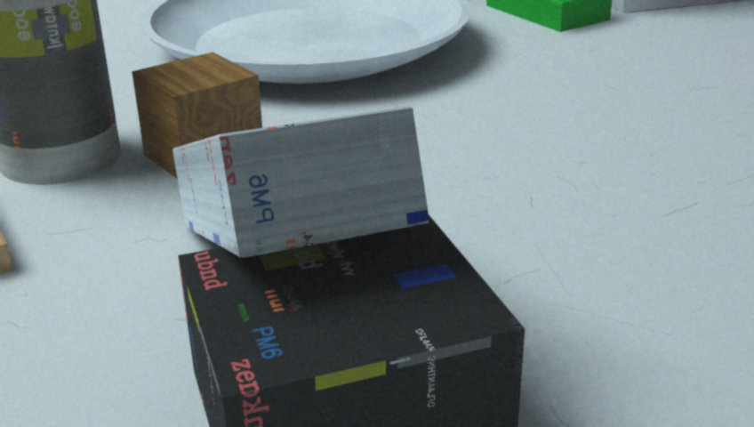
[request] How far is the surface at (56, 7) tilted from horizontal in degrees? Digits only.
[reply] 88
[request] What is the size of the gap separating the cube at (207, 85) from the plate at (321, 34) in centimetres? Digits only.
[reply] 3
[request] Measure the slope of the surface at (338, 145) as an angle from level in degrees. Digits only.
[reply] 65
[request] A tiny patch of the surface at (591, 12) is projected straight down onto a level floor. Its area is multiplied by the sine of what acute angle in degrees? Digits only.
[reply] 0
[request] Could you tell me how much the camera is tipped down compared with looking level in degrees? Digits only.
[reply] 29
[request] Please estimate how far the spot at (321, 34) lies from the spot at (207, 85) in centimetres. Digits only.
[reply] 16
